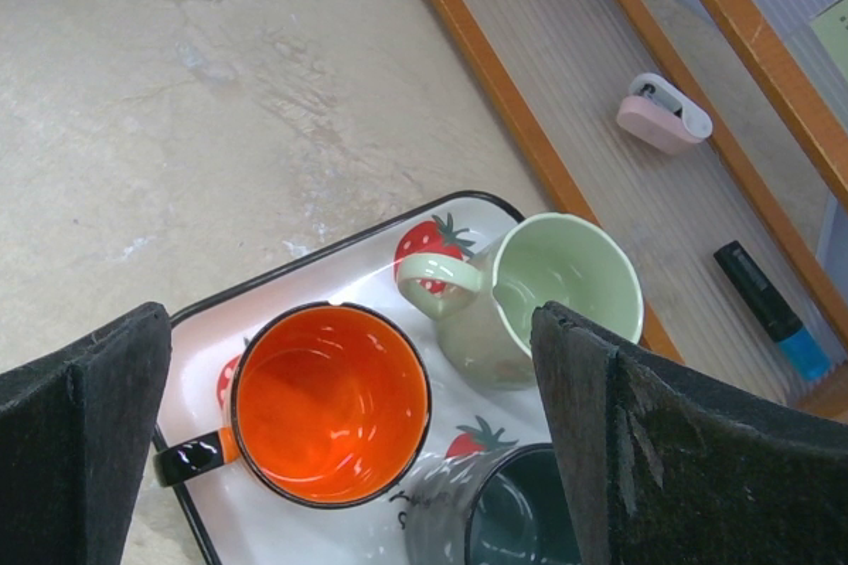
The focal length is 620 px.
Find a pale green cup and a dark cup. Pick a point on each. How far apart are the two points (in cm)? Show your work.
Pale green cup: pixel (555, 261), depth: about 35.3 cm
Dark cup: pixel (489, 531), depth: about 34.6 cm
Offset in the image plane: about 15.8 cm
Depth offset = 35.3 - 34.6 = 0.7 cm
Straight-line distance = sqrt(offset in the image plane^2 + depth offset^2) = sqrt(15.8^2 + 0.7^2) = 15.8 cm
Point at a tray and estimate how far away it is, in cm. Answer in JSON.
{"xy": [268, 538], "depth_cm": 31.7}
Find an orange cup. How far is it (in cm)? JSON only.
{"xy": [326, 407], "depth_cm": 33.9}
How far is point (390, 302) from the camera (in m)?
0.380
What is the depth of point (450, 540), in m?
0.279
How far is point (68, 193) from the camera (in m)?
0.349
